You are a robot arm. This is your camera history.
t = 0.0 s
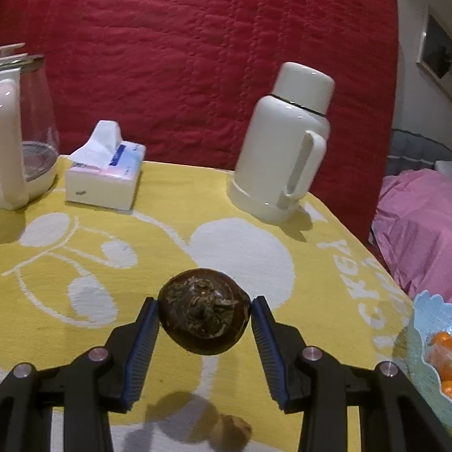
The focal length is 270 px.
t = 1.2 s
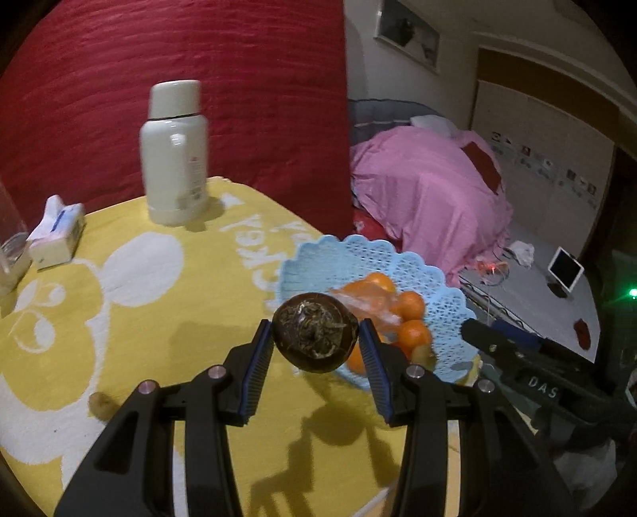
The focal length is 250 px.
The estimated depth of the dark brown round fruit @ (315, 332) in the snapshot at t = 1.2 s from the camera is 11 cm.
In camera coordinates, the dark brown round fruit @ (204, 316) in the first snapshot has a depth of 11 cm.
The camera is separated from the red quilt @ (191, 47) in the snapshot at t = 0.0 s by 69 cm.
